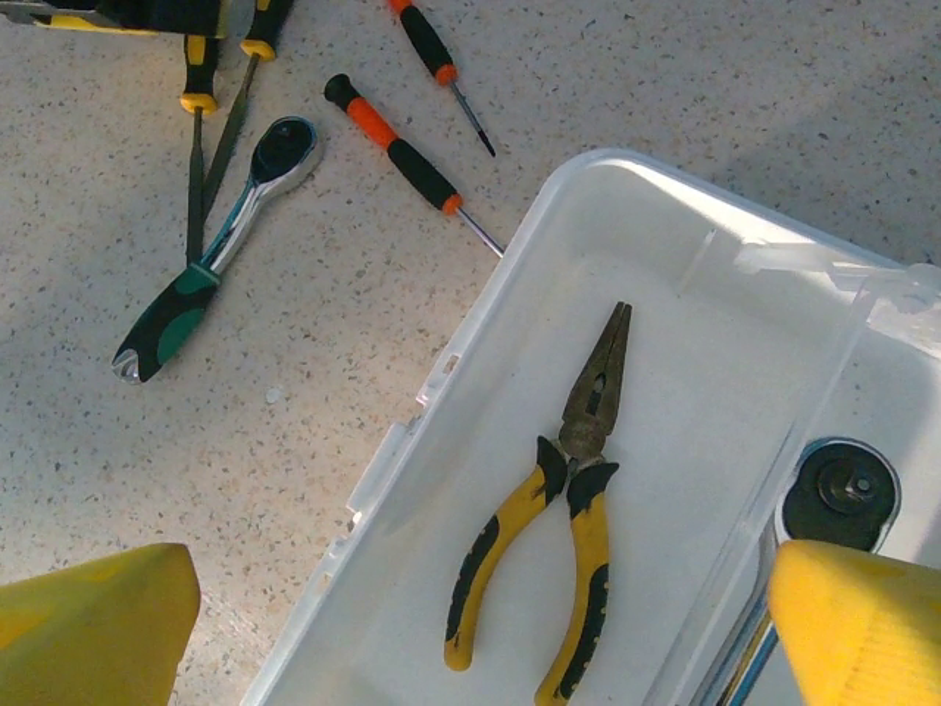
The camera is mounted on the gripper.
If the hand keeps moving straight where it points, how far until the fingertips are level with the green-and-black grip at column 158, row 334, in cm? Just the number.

17.5

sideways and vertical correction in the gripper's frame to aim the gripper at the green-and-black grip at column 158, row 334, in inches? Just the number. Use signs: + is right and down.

[-5.9, 1.4]

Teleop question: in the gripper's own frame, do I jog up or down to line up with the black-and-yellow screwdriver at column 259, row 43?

up

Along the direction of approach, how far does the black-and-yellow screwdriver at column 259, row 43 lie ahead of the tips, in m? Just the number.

0.278

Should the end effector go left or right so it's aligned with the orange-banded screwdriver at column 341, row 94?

left

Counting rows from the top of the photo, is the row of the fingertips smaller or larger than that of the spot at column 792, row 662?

smaller

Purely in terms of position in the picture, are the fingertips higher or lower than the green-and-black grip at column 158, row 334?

lower

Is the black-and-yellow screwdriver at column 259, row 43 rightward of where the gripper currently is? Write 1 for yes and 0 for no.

0

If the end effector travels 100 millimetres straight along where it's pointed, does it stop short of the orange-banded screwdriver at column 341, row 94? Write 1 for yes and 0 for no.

1

